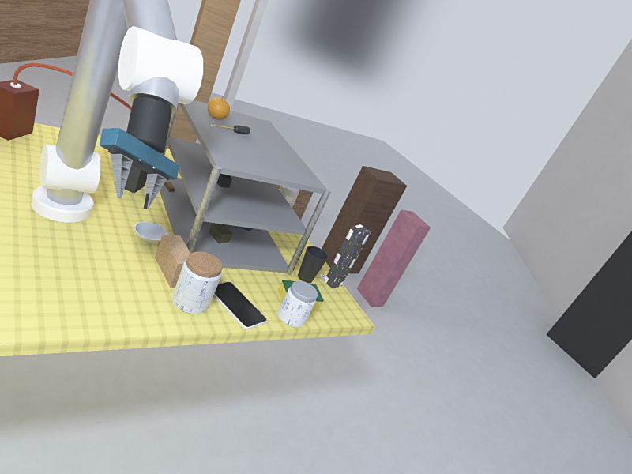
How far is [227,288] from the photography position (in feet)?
3.78

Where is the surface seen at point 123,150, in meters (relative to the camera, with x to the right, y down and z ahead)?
(-0.294, -0.132, 0.718)

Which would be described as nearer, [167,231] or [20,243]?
[20,243]

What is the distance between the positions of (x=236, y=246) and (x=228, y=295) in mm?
224

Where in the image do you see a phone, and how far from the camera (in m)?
(238,306), 1.112 m

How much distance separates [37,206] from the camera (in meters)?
1.10

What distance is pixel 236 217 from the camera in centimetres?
118.0

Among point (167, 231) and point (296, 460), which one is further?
point (296, 460)

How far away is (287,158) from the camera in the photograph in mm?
1312

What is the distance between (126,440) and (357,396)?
1059 mm

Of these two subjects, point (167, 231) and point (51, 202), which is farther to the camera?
point (167, 231)

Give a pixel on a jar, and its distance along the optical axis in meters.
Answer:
(197, 283), 0.988 meters

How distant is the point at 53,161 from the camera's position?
1051 millimetres

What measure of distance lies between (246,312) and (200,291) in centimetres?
14.8

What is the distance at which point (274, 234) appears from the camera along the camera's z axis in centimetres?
151.0

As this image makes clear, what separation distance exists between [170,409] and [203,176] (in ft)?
3.13

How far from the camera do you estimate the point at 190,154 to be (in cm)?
139.9

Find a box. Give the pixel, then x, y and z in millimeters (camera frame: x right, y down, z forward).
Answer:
(347, 256), at (88, 55, 1324)

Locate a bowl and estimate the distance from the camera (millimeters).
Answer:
(149, 231), 1227 millimeters

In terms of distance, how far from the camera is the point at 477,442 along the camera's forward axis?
2303mm

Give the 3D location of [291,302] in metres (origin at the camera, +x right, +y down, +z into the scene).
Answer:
(-0.059, 0.154, 1.112)
